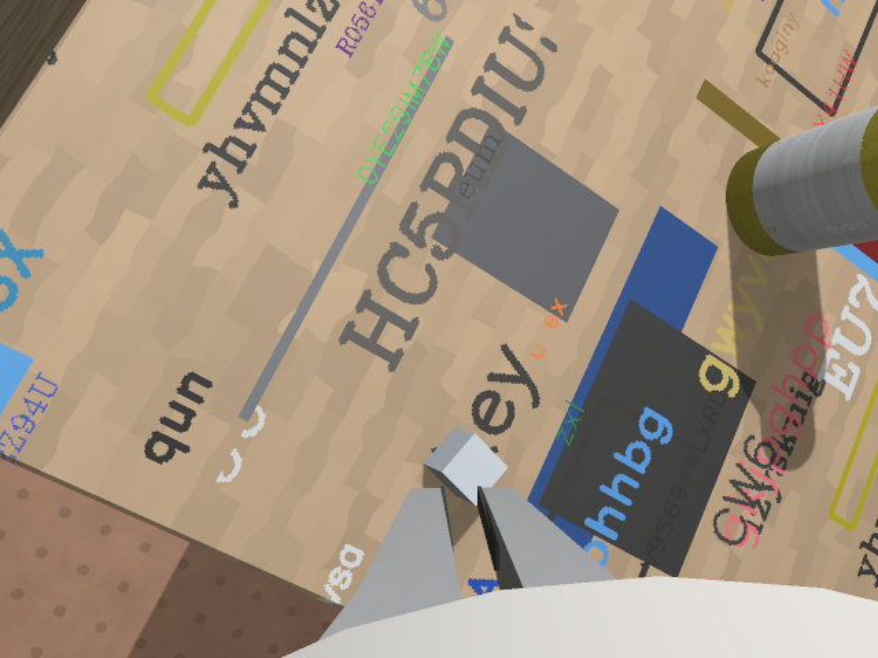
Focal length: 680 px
Q: in the gripper frame, how should the end effector translate to align with the bottle? Answer in inches. Answer: Right: 6.1 inches, then up: 2.7 inches
gap between jaw tips and the cube? Answer in inches. Answer: Around 4.5 inches
Relative to my gripper, is the surface at (128, 491) on the left or the right? Answer: Left
On the wrist camera, does the arm need to shift up or down to be pointed dead at the surface at (430, 14)? Answer: Up
The bottle: still ahead of the fingertips after they advance 8.7 inches in the direction they face? Reply YES or NO. Answer: NO
Should the TCP slide left or right to align with the surface at (704, 191)? Answer: Right
The surface at (704, 191) — how far ahead of the fingertips along the approach axis? Answer in inches. Answer: Around 7.4 inches
